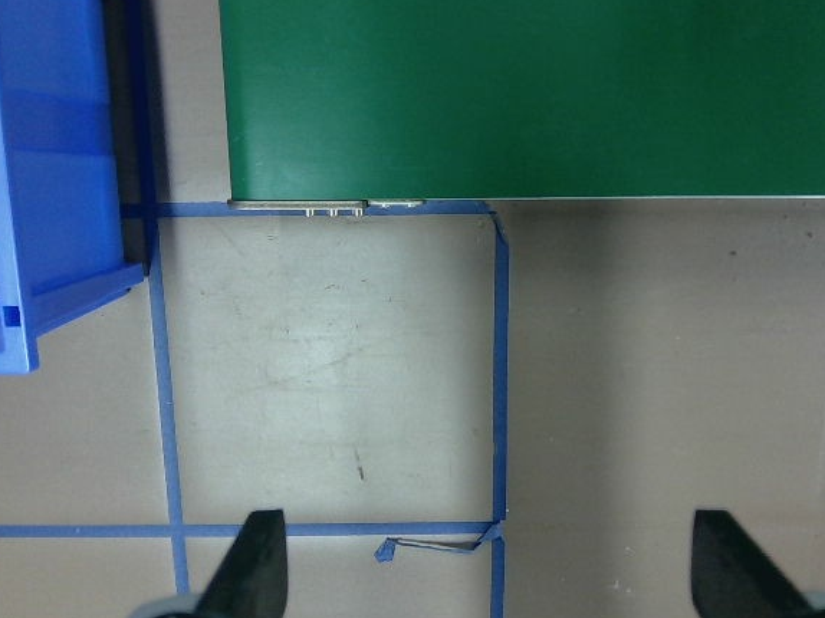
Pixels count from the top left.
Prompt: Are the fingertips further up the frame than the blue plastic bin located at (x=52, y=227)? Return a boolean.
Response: False.

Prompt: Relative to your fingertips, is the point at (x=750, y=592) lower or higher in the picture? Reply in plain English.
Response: The point at (x=750, y=592) is lower in the picture.

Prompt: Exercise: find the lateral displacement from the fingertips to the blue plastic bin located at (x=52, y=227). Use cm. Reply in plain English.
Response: The TCP must translate sideways to align with the blue plastic bin located at (x=52, y=227), by 22.7cm to the left.

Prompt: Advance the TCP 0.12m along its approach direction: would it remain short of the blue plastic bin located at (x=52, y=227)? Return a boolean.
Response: True

